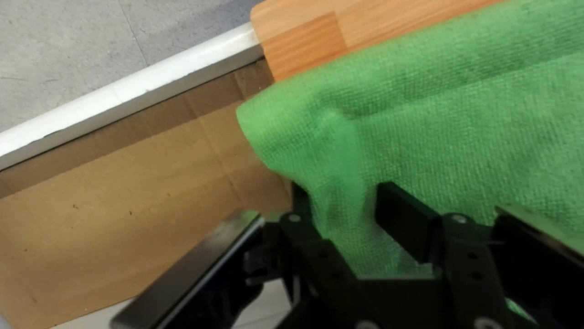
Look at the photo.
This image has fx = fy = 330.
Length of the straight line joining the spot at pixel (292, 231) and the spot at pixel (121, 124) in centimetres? 20.1
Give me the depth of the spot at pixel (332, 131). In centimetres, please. 14.8
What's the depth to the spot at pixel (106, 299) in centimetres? 31.7
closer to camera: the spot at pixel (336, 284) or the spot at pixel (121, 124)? spot at pixel (336, 284)
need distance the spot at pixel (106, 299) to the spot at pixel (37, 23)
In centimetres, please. 66.8
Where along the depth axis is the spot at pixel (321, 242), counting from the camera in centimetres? 10.2
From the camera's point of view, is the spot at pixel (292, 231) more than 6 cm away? Yes
